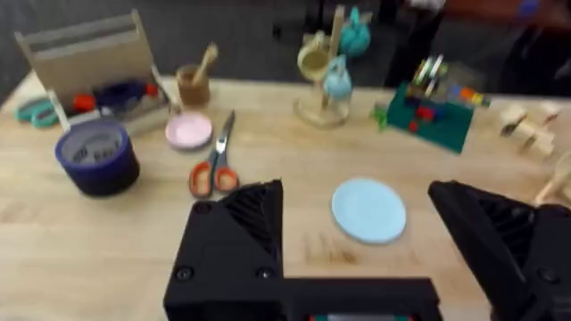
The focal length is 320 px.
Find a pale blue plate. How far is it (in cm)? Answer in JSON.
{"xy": [368, 206], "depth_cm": 51.2}
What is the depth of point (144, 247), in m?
0.45
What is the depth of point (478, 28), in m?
2.78
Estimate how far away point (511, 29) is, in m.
2.79
